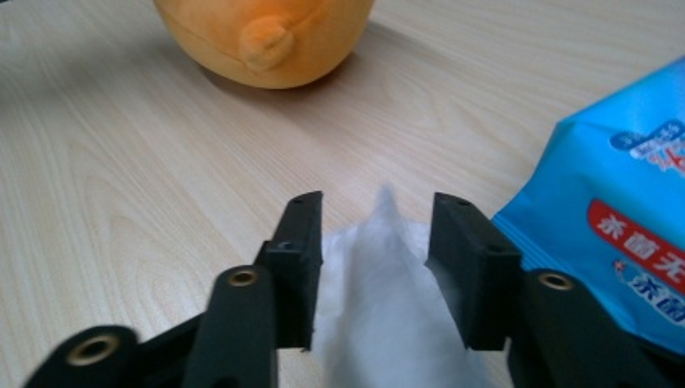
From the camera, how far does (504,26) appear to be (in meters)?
0.256

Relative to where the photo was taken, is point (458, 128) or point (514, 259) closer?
point (514, 259)

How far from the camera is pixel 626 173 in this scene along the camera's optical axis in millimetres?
97

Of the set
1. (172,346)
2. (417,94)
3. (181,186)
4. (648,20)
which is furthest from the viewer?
(648,20)

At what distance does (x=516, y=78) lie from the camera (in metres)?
0.218

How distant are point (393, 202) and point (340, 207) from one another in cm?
2.6

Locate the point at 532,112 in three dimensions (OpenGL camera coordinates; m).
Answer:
(0.108, 0.046, -0.198)

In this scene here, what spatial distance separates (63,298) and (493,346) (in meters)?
0.181

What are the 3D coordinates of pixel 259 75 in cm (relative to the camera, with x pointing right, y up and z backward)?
(-4.7, 6.7, -19.9)

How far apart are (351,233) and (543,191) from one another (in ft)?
0.262

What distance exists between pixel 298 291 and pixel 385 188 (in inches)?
4.40

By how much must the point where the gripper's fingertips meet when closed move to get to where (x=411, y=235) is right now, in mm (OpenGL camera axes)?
(21, -11, -39)

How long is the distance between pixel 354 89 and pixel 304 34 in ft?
0.187

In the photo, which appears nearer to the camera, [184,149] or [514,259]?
[514,259]

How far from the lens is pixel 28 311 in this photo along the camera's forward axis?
15.7 centimetres

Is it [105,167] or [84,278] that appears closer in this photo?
[84,278]

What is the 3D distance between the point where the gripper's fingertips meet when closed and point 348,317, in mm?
36

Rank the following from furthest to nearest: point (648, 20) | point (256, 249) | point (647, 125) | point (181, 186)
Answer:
point (648, 20) > point (181, 186) > point (256, 249) > point (647, 125)

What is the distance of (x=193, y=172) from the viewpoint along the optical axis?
0.199 metres

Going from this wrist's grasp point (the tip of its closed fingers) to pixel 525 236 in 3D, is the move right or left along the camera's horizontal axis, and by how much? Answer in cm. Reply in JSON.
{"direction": "right", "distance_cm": 5.7}

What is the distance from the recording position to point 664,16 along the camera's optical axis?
0.241 m

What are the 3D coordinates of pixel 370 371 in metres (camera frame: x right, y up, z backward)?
(0.008, -0.049, -0.097)

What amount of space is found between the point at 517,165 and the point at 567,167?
0.070m

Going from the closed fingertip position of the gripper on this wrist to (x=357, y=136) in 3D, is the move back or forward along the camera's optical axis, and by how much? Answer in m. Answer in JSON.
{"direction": "forward", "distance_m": 0.090}

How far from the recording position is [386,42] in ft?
0.855

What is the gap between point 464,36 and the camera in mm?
254

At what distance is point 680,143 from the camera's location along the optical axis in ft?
0.330
